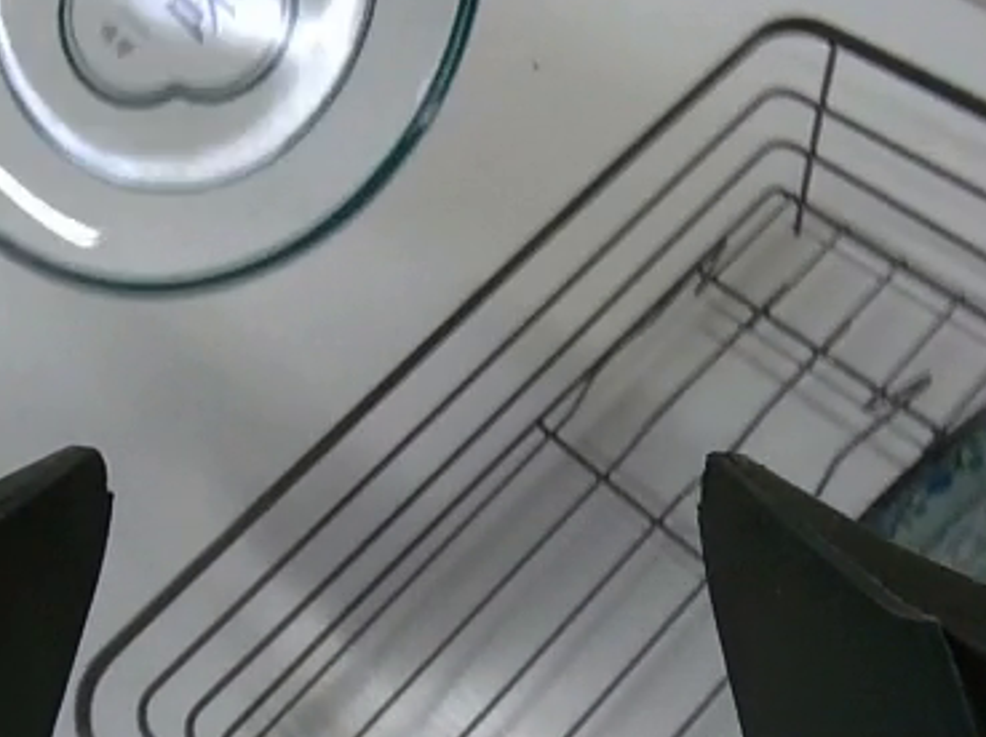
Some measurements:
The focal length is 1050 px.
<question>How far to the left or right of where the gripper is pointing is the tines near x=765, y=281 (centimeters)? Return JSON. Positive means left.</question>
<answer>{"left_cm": -16.4}</answer>
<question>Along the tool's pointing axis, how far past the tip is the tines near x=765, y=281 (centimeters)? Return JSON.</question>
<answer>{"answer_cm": 27.4}</answer>
